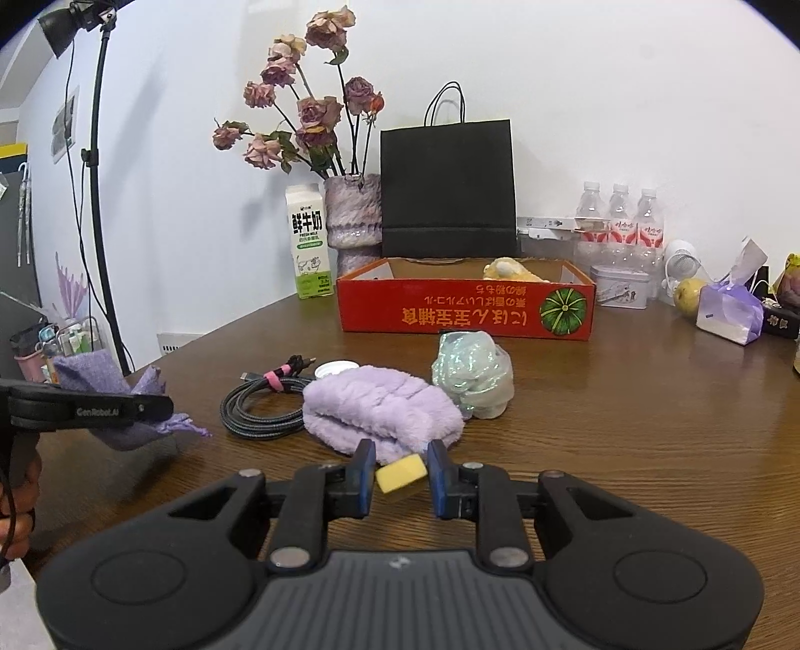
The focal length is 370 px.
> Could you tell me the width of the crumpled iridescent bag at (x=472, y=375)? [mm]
62 mm
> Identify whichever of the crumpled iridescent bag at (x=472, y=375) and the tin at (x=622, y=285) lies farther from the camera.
the tin
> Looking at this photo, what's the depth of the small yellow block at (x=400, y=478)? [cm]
11.6 cm
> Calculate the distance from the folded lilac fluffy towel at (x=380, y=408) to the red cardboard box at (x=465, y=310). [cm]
26.4 cm
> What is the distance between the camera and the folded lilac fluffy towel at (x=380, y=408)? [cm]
22.0 cm
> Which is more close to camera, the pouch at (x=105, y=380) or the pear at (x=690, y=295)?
the pouch
